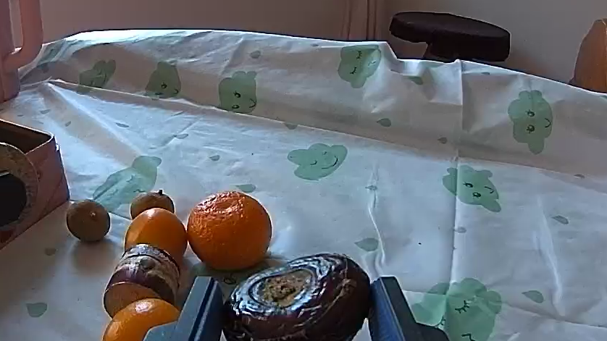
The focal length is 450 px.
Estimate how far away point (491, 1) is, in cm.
209.5
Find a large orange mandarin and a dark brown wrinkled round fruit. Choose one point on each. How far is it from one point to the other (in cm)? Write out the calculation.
Large orange mandarin: at (228, 225), depth ≈ 22.7 cm
Dark brown wrinkled round fruit: at (292, 316), depth ≈ 10.5 cm
Difference in the image plane ≈ 3.4 cm
Depth difference = 22.7 - 10.5 = 12.2 cm
Straight-line distance = √(difference in the image plane² + depth difference²) = √(3.4² + 12.2²) = 12.7 cm
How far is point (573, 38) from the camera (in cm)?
190.1
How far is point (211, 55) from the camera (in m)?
0.460
